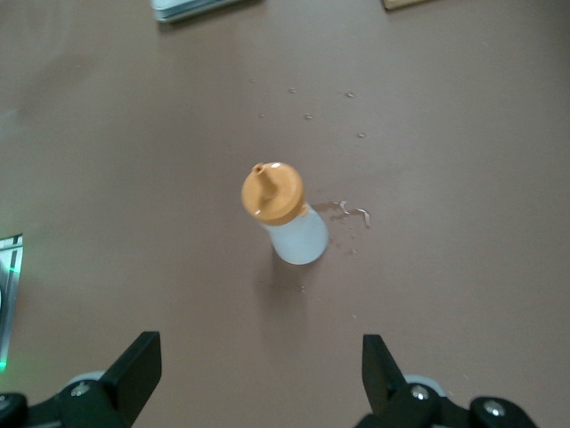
(1) Give your best guess for how wide the orange cap seen at (272, 191) is. Roughly is fine.
Solution: Somewhere near 51 mm.
(2) depth of the orange cap seen at (272, 191)
Roughly is fine.
Solution: Looks like 272 mm.
